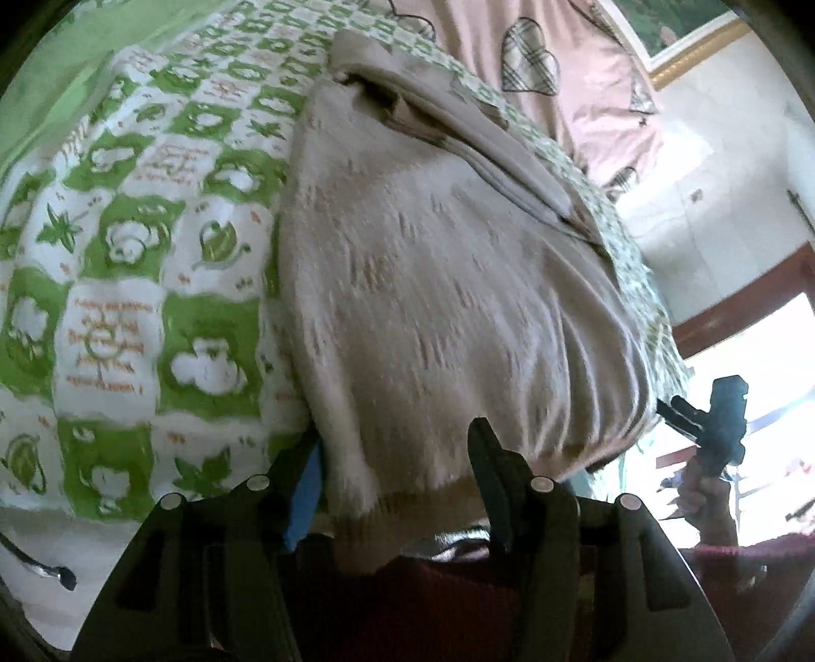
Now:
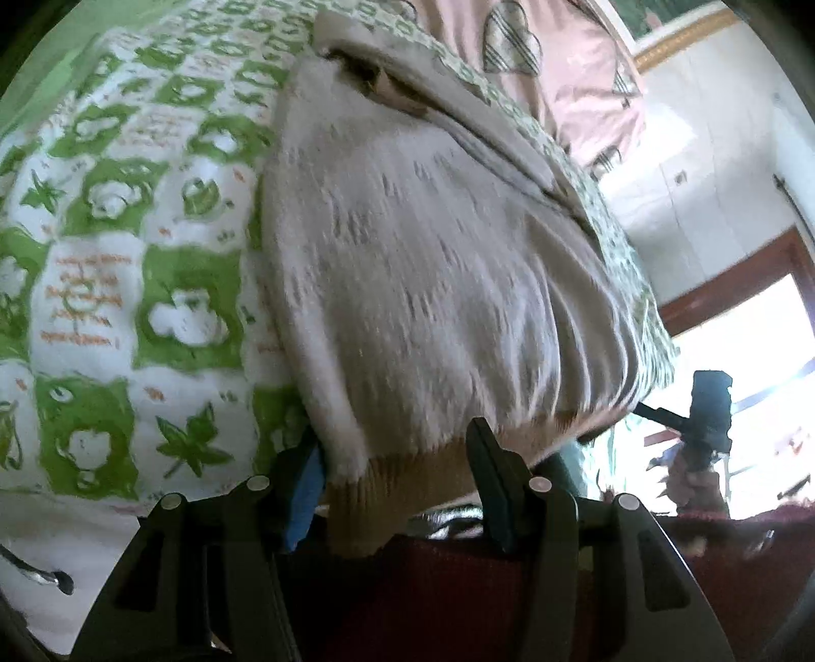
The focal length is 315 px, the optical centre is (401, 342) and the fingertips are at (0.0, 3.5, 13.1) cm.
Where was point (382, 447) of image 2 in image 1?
[391, 486]
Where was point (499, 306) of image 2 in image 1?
[511, 348]
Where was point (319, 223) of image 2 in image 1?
[335, 270]
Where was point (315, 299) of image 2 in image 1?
[332, 349]
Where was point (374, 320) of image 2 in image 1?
[387, 369]
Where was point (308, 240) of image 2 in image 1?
[325, 288]
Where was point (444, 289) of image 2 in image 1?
[457, 334]
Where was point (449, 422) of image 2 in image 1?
[456, 464]
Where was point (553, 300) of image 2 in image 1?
[566, 335]
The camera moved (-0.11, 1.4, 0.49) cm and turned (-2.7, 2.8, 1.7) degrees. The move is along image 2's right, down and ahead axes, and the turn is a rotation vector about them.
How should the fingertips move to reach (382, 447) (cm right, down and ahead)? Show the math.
Match in image 1: (391, 486)
Lens distortion: too large to triangulate
Depth: about 12.1 cm
Right of the camera: about -0.7 cm
Down from the camera: about 4.2 cm
Offset = (right, down, depth) - fingertips = (-0.7, 4.2, 12.1) - (0.0, 3.5, 13.1) = (-0.7, 0.7, -1.0) cm
Between the fingers? yes
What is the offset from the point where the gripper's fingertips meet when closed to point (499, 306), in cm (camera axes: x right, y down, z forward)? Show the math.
Match in image 1: (511, 348)
Lens distortion: small
Corrected for the turn = (511, 348) rotated by (2.7, -2.8, -1.7) degrees = (494, 330)
Shift in y = 330 - 306 = 24 px
Pixels from centre = 330 - 342 = -12 px
Depth = (focal length * move down - pixels from centre * move ahead) / shift = (315 * 1.4 - (-12) * 0.49) / 24 = (441 - (-5.88)) / 24 = 446.88 / 24 = 18.6 cm
Right of the camera: about 6.0 cm
Down from the camera: about -2.2 cm
Offset = (right, down, depth) - fingertips = (6.0, -2.2, 18.6) - (0.0, 3.5, 13.1) = (6.0, -5.7, 5.5) cm
Between the fingers? no
